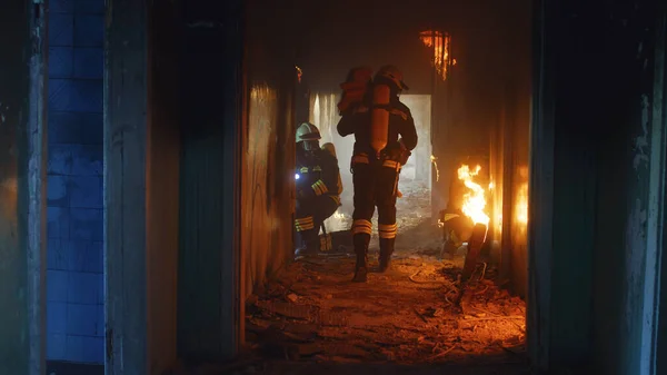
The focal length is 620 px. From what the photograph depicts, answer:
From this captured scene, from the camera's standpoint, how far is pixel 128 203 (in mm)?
3521

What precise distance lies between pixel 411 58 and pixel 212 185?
334 inches

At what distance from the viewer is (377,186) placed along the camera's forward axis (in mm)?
7430

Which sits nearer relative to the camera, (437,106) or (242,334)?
(242,334)

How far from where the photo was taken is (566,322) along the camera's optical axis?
3.88 m

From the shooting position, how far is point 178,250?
4.07 m

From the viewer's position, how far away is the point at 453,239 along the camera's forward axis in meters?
8.38

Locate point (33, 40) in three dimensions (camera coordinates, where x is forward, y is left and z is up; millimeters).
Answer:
(2543, 1232, 603)

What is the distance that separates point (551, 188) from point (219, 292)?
223cm

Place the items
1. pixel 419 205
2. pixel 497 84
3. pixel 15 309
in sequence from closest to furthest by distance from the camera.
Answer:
1. pixel 15 309
2. pixel 497 84
3. pixel 419 205

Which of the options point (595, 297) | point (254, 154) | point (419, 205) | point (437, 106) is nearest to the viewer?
point (595, 297)

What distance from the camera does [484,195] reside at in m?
7.65

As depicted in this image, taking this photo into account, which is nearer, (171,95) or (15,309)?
(15,309)

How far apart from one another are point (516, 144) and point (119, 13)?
4.12 meters

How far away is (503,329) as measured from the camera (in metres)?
5.16

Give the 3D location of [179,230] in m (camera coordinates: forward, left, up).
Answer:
(4.07, 1.01, -0.29)

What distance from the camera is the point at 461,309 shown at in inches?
229

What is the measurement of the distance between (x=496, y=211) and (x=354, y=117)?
79.0 inches

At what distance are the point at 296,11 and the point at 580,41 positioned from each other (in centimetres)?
580

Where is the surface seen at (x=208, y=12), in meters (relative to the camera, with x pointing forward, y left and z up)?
(4.02, 0.81, 1.13)

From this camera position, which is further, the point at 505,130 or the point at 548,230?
the point at 505,130

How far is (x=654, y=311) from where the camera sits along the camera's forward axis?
9.50 ft

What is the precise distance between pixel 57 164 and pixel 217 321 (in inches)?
57.7
